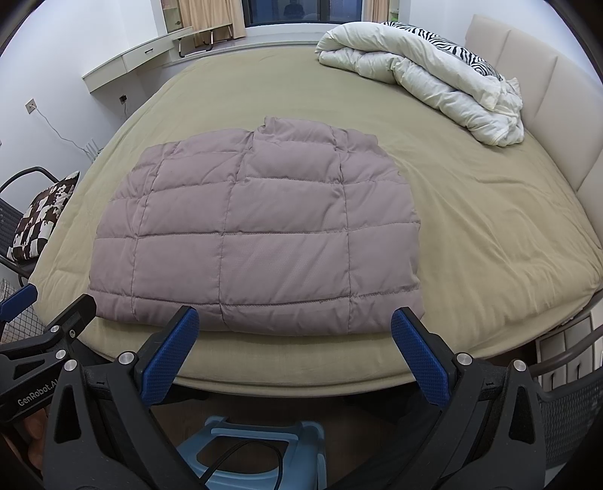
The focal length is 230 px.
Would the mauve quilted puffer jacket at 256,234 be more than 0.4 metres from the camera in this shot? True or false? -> False.
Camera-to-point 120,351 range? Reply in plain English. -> The depth is 0.256 metres.
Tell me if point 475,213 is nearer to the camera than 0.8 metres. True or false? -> True.
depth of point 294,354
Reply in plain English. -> Around 0.258 metres.
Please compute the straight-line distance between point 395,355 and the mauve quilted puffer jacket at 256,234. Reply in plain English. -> 0.226 metres or so.
